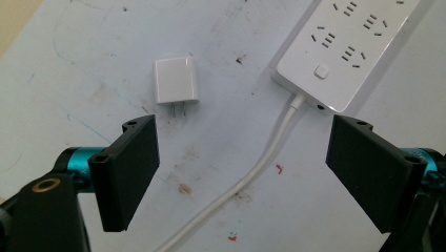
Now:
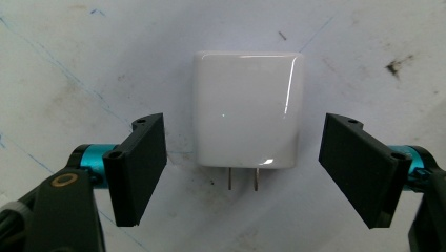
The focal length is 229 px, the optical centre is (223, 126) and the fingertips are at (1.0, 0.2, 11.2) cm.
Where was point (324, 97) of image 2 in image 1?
[212, 76]
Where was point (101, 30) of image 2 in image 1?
[114, 61]
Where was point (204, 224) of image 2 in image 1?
[167, 144]
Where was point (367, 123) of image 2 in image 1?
[233, 84]
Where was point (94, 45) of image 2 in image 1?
[111, 68]
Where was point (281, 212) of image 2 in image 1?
[203, 132]
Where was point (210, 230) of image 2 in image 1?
[171, 147]
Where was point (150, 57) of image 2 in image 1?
[136, 69]
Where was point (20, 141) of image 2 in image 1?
[77, 115]
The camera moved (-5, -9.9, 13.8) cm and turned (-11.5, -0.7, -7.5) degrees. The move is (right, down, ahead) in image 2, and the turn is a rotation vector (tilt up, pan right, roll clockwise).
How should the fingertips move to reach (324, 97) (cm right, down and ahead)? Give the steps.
Same point in image 1: (212, 76)
Lens distortion: small
Without the rotation = (212, 76) rotated by (11.5, 0.7, 7.5) degrees = (224, 24)
Disparity in x = 224 - 324 = -100 px
Pixels from centre = 224 - 223 = 1 px
Depth = (focal length * move right - pixels from centre * move ahead) / disparity = (229 * (-5) - 1 * 13.8) / (-100) = (-1145 - 13.8) / (-100) = -1158.8 / (-100) = 11.6 cm
Right of the camera = (x - centre x) * depth / focal length = (324 - 223) * 11.6 / 229 = 5.1 cm
Down from the camera = (y - centre y) * depth / focal length = (97 - 126) * 11.6 / 229 = -1.5 cm
From the fingertips = (right, down, depth) - fingertips = (5.1, -1.5, 11.6) - (1.0, 0.2, 11.2) = (4.1, -1.7, 0.4) cm
Between the fingers? maybe
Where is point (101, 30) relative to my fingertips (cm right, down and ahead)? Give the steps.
Same point in image 1: (114, 61)
Lens distortion: small
Without the rotation = (114, 61) rotated by (11.5, 0.7, 7.5) degrees = (121, -7)
Disparity in y = -7 - 30 = -37 px
Pixels from centre = -7 - 126 = -133 px
Depth = (focal length * move down - pixels from centre * move ahead) / disparity = (229 * (-9.9) - (-133) * 13.8) / (-37) = (-2267.1 - (-1835.4)) / (-37) = -431.7 / (-37) = 11.7 cm
Right of the camera = (x - centre x) * depth / focal length = (101 - 223) * 11.7 / 229 = -6.2 cm
Down from the camera = (y - centre y) * depth / focal length = (30 - 126) * 11.7 / 229 = -4.9 cm
From the fingertips = (right, down, depth) - fingertips = (-6.2, -4.9, 11.7) - (1.0, 0.2, 11.2) = (-7.2, -5.1, 0.5) cm
Between the fingers? no
